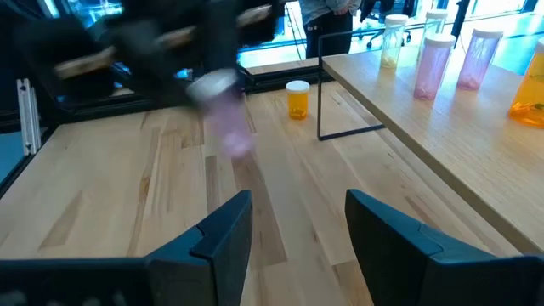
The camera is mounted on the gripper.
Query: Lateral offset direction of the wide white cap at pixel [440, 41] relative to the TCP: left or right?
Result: Right.
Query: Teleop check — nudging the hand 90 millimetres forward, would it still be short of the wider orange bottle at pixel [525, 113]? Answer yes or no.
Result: Yes.
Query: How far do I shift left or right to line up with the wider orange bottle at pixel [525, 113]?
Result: Right 211 millimetres.
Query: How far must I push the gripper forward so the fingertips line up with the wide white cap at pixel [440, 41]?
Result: About 180 millimetres.
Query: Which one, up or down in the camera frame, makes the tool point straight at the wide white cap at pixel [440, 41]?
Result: Up.
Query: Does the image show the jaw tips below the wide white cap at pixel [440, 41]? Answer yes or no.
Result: Yes.
